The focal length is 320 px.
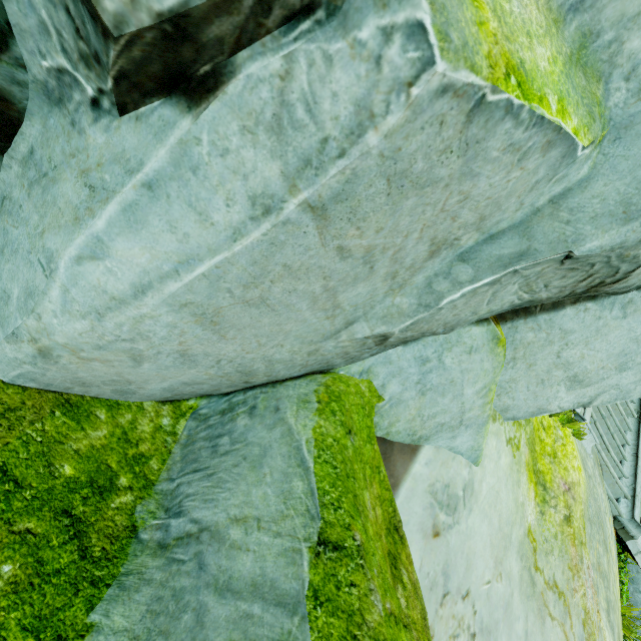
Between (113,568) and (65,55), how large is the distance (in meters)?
1.65

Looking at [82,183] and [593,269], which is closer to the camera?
[82,183]

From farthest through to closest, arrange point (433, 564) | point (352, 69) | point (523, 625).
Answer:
point (523, 625), point (433, 564), point (352, 69)

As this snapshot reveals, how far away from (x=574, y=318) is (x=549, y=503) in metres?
2.06

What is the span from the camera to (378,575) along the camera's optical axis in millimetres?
1257

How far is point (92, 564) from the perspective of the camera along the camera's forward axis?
117 centimetres

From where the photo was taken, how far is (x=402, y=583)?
1.54 meters

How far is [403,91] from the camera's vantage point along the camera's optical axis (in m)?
0.72

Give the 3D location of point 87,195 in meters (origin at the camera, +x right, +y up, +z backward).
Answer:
(-0.66, 0.36, -0.91)

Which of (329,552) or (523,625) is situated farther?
(523,625)

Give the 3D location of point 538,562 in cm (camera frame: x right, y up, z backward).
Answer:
(188, -209, -277)

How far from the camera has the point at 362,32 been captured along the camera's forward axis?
2.30 feet

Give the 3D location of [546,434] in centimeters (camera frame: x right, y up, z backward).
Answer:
(256, -129, -364)

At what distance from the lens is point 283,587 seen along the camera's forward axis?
1.01 metres

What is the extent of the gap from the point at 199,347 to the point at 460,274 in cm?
108

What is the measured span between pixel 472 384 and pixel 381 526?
1014mm

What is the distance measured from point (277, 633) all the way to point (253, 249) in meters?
1.11

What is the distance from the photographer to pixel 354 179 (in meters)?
0.85

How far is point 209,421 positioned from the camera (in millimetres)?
1750

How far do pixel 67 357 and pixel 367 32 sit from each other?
133 cm

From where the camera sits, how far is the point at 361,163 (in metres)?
0.82

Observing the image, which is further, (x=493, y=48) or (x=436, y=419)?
(x=436, y=419)

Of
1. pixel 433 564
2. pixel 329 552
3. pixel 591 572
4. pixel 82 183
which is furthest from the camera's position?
pixel 591 572
